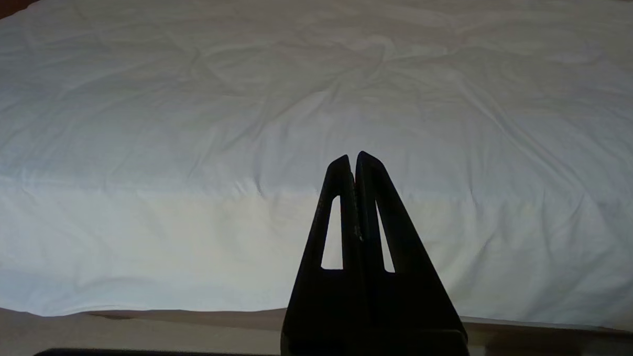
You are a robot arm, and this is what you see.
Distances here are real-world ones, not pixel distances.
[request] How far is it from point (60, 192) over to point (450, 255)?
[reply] around 479 millimeters
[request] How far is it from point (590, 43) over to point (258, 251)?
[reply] around 632 millimeters
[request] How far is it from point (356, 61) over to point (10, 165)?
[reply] around 482 millimeters
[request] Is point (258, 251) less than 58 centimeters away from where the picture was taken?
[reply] yep
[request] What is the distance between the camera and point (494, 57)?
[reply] around 532 millimeters
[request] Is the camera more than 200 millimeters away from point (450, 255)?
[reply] yep
